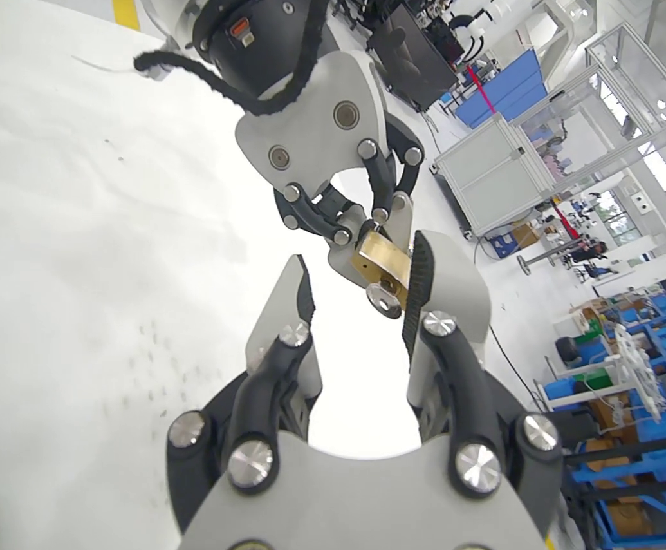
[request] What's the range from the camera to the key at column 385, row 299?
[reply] 6.1 inches
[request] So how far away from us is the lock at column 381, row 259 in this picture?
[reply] 6.0 inches
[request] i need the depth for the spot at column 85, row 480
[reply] 8.2 inches
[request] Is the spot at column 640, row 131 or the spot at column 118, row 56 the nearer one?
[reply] the spot at column 118, row 56
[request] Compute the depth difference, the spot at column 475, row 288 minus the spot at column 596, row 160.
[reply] -84.8 inches
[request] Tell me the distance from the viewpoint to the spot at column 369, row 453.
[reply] 14.3 inches
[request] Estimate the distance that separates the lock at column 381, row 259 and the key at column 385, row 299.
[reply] 0.8 inches
